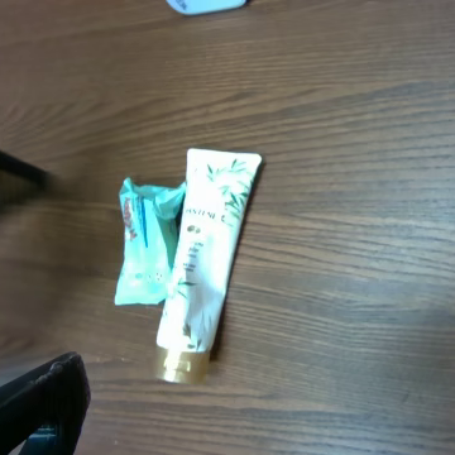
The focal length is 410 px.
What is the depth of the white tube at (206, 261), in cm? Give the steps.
Actual size ~ 20.8 cm
Edges: (186, 381), (225, 152)
Size in the image = sqrt((225 - 186)**2 + (381 - 152)**2) = 232 px
Distance from the camera = focal length * actual size / size in the image = 410 * 20.8 / 232 = 36.8 cm
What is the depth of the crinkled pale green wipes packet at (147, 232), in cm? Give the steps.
Actual size ~ 11.4 cm
Edges: (142, 302), (152, 186)
Size in the image = sqrt((152 - 142)**2 + (302 - 186)**2) = 116 px
Distance from the camera = focal length * actual size / size in the image = 410 * 11.4 / 116 = 40.3 cm
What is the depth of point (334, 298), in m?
0.359
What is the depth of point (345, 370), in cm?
34.9
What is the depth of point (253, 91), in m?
0.411
